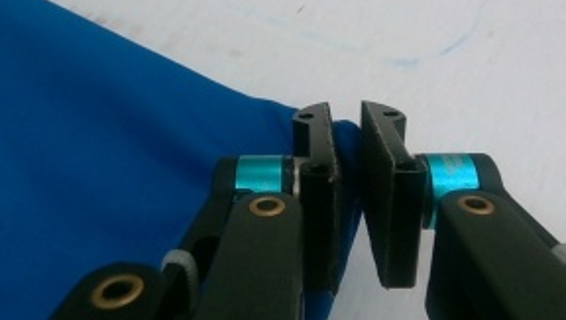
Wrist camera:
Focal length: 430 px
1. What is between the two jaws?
A fold of the blue fabric is between the jaws.
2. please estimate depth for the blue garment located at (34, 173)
0.166 meters.
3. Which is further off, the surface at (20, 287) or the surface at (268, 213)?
The surface at (20, 287).
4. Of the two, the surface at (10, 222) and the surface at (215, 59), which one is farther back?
The surface at (215, 59).
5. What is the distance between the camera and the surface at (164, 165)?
0.164 meters.
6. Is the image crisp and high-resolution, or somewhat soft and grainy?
Somewhat soft and grainy
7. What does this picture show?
A black robotic gripper with its two jaws around the edge of a piece of blue fabric, over a whitish surface.
